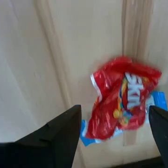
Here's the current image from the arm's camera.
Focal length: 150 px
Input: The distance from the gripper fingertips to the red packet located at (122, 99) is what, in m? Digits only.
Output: 0.012
